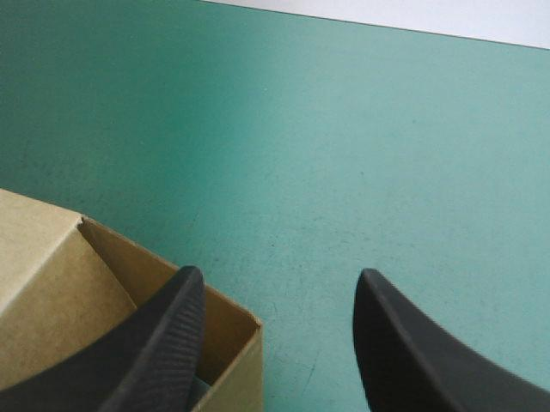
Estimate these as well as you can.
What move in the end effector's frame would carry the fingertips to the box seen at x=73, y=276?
0.103 m left, 0.047 m down, 0.083 m forward

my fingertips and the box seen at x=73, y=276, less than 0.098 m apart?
no

